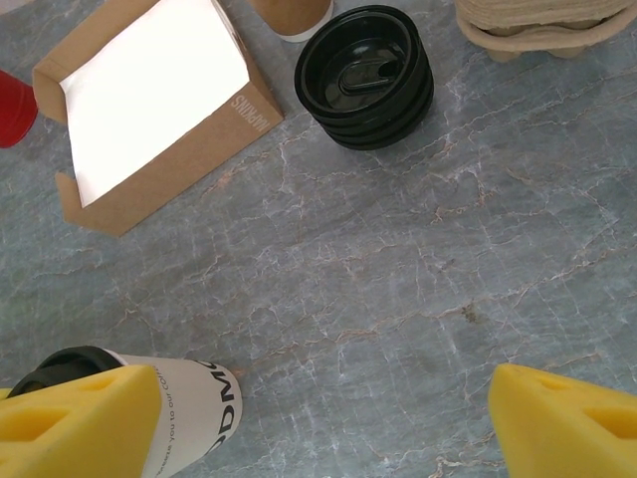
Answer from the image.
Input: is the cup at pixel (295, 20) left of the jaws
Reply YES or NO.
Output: YES
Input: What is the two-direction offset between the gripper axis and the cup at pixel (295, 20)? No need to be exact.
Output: 2 centimeters left, 9 centimeters up.
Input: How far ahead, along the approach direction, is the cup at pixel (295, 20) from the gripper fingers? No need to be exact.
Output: 32 centimeters.
